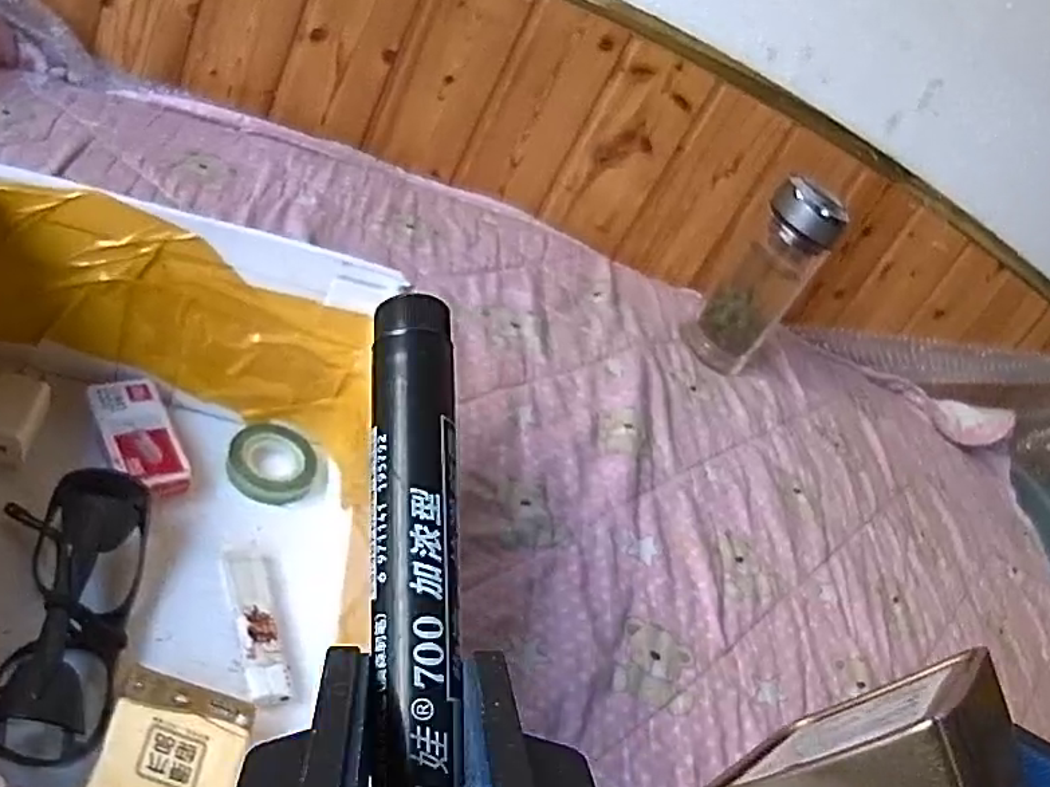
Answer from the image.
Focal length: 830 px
Would a left-to-right scan of this photo reach the charger before the tape roll?
[A] yes
[B] no
A
When the wrist drifts right in the image from above the charger, is it going toward or away from the metal lid?
[A] away from
[B] toward
B
Would a student be correct in claiming the camera is closer to the metal lid than to the charger?
[A] yes
[B] no
B
If this shot were printed on clear film and looked at from the front, would the metal lid appear on the right or left of the tape roll?
[A] right
[B] left
A
In a NumPy image array indexed as img[row, col] with row 0 at the top, is the row index of the tape roll smaller than that of the metal lid?
[A] yes
[B] no
B
